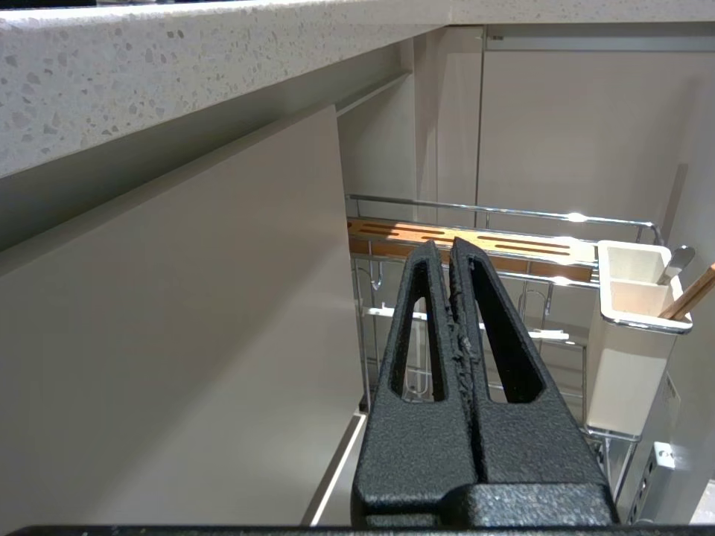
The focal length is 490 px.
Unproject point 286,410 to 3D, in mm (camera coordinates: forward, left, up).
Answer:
(399, 57, -116)

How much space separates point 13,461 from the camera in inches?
7.83

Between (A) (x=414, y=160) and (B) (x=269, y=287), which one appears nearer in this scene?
(B) (x=269, y=287)

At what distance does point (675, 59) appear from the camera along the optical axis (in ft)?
1.887

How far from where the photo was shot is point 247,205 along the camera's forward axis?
1.042 ft

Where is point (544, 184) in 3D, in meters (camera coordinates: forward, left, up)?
(0.717, -0.284, 0.127)

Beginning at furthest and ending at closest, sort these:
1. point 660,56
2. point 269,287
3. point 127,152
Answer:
1. point 660,56
2. point 269,287
3. point 127,152

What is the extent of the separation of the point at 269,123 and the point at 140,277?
0.157m

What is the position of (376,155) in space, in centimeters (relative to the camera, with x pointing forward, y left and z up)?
(71.8, -2.9, 16.5)

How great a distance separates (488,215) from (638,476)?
0.419 meters

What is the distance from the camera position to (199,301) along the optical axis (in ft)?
0.937

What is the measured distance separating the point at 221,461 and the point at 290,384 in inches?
3.58

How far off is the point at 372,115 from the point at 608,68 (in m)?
0.320

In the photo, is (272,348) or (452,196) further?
(452,196)

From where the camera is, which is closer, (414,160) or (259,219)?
(259,219)

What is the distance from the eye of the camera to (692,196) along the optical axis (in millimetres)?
547

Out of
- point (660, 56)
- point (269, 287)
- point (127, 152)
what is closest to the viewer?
point (127, 152)

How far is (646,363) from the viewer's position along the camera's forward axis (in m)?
0.449

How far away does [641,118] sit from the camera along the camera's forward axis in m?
0.622

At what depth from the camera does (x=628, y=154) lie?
650 millimetres

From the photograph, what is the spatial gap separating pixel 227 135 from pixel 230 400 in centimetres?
17.1

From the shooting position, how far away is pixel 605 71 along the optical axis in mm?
611

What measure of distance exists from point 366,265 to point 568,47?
393mm
